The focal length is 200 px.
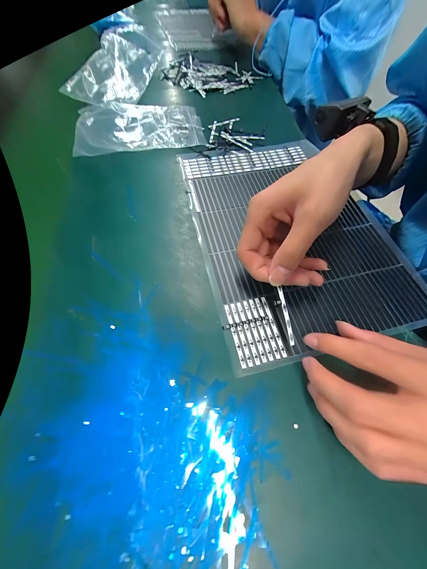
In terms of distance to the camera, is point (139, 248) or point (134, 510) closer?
point (134, 510)

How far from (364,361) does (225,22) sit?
0.764 metres

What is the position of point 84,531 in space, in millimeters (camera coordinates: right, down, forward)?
(-84, 161, 133)

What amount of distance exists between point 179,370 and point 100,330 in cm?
8.3

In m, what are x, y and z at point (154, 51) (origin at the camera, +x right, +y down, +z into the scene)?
(-0.117, -0.462, 0.403)

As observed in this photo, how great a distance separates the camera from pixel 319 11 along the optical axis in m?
0.381

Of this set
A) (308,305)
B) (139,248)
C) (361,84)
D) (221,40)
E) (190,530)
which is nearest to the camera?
(190,530)

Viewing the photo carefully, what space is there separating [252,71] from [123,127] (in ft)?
1.103

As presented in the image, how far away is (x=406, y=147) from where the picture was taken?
0.243 metres

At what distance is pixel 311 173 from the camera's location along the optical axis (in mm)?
176

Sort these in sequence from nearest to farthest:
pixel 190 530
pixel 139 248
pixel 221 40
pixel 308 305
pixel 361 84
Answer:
1. pixel 190 530
2. pixel 308 305
3. pixel 139 248
4. pixel 361 84
5. pixel 221 40

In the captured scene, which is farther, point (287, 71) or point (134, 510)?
point (287, 71)

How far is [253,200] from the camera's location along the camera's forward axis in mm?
182

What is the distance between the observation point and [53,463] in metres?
0.146

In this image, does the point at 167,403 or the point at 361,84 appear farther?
the point at 361,84

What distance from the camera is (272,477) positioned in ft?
0.486

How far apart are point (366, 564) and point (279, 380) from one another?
0.117 m

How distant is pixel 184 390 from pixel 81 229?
21.7cm

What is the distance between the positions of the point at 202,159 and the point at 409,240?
0.978 feet

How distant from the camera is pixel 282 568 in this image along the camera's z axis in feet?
0.424

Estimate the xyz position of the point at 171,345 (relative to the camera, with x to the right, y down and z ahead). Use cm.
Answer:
(-3.9, 5.6, 18.7)

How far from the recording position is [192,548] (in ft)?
0.428

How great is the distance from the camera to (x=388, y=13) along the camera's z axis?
1.087ft
